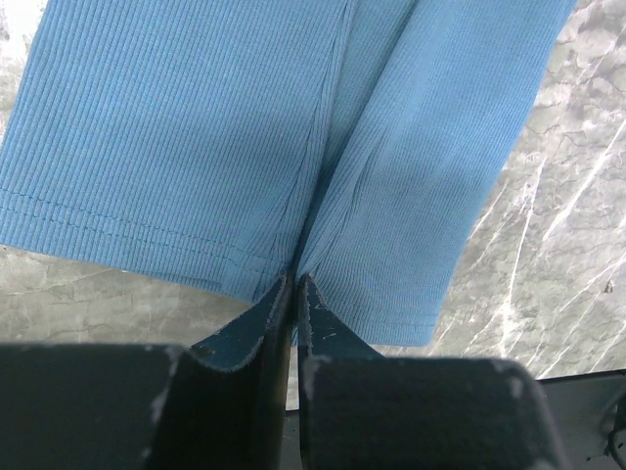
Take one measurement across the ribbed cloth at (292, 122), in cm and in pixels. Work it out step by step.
Physical size ≈ 17.8 cm
Endpoints: (30, 52), (495, 177)
Size in pixels = √((495 - 30)² + (177 - 52)²) = 482 px
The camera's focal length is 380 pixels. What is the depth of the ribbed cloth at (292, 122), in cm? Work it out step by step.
Depth = focal length × physical size / size in pixels = 380 × 17.8 / 482 = 14.0 cm
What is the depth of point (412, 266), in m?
0.172
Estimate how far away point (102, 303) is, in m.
0.153
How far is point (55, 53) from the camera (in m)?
0.114
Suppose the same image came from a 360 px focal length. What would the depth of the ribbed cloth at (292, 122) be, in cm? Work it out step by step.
Depth = focal length × physical size / size in pixels = 360 × 17.8 / 482 = 13.3 cm
